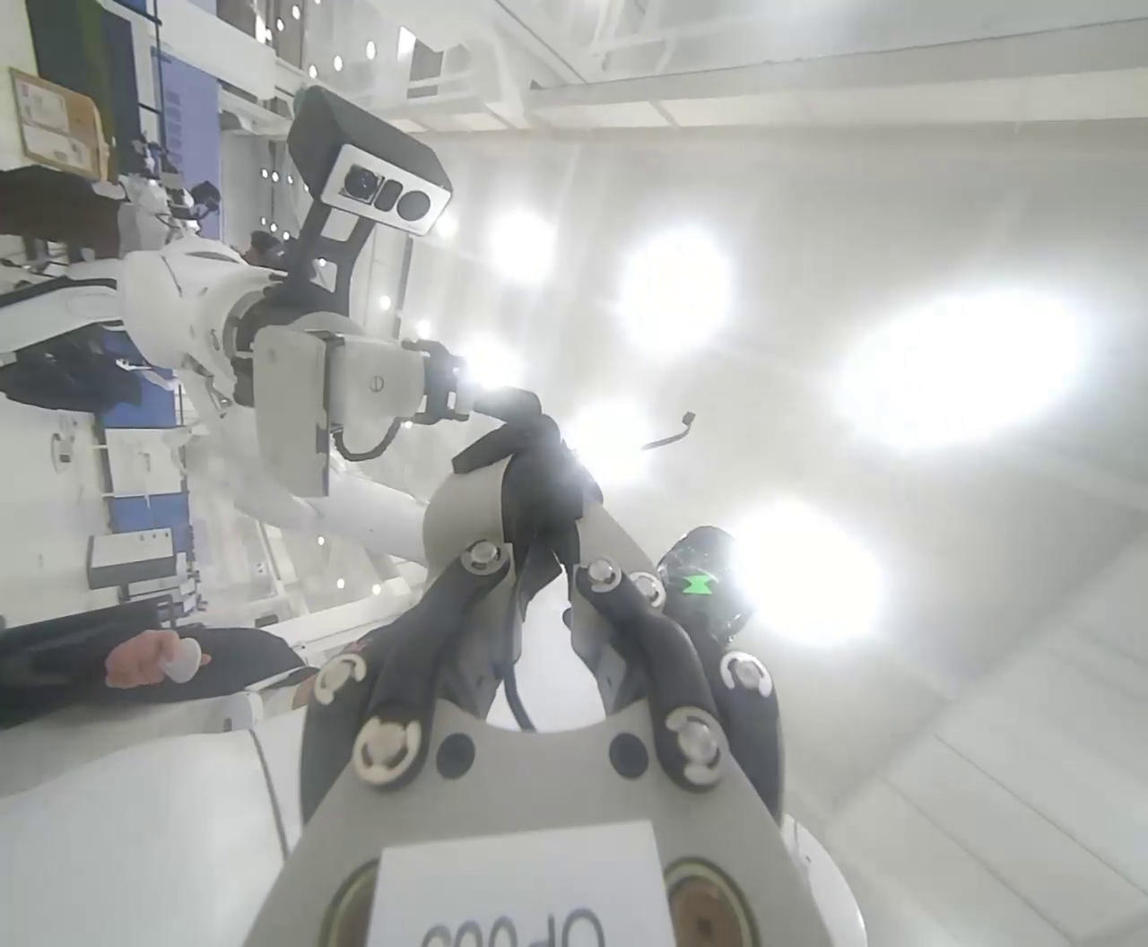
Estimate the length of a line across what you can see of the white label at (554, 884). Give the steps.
Physical span ≈ 3.4 cm
Opposite edges: (378, 884), (664, 884)
Span in the image = 664 - 378 = 286 px
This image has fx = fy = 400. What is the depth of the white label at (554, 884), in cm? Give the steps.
Distance from the camera = focal length * physical span / span in the image = 400 * 3.4 / 286 = 4.8 cm
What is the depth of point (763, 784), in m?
0.059
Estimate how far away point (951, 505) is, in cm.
378.3
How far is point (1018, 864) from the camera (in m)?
3.065
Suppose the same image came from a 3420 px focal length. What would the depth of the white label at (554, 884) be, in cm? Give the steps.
Distance from the camera = focal length * physical span / span in the image = 3420 * 3.4 / 286 = 40.7 cm
